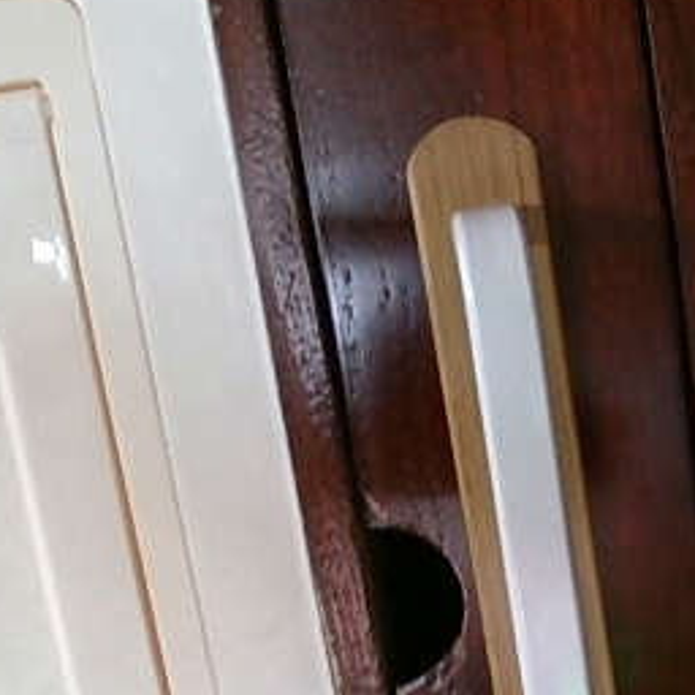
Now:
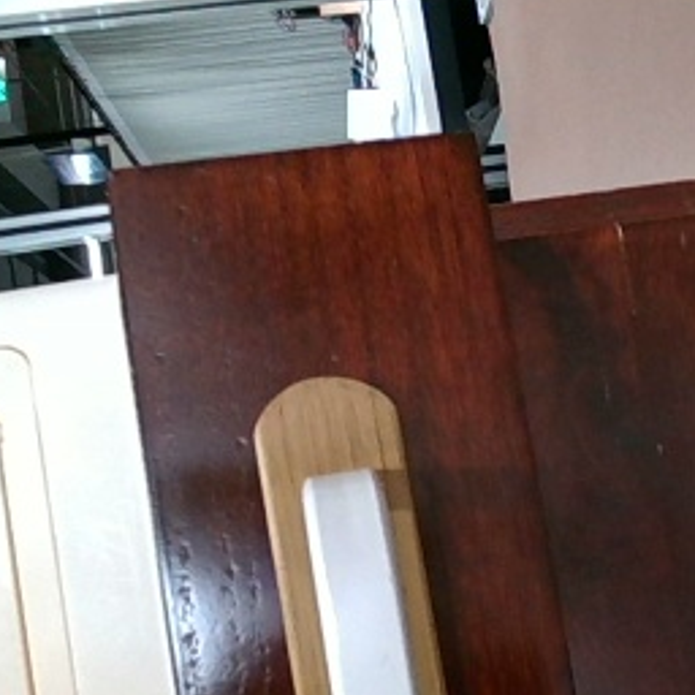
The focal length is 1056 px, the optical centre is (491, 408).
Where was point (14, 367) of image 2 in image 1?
[60, 19]
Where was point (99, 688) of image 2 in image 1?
[191, 436]
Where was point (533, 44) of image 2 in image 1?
out of view
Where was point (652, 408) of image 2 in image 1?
out of view
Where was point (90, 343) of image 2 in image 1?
out of view
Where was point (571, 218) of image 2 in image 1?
out of view
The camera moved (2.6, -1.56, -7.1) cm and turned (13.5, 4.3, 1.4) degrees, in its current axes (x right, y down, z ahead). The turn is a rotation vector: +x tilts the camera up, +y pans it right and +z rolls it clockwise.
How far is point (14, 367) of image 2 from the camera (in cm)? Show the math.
In image 1: (60, 19)
Lens distortion: small
Without the rotation = (60, 19) rotated by (-13.5, -4.3, -1.4) degrees = (-15, 287)
Shift in y = 287 - 367 = -80 px
Pixels from centre = 287 - 408 = -121 px
Depth = (focal length * move down - pixels from centre * move ahead) / shift = (1056 * (-1.56) - (-121) * (-7.1)) / (-80) = (-1647.36 - 859.1) / (-80) = -2506.46 / (-80) = 31.3 cm
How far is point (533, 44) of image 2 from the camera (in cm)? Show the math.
In image 1: out of view, so can't triangulate
Depth by eye ~ 62.2 cm
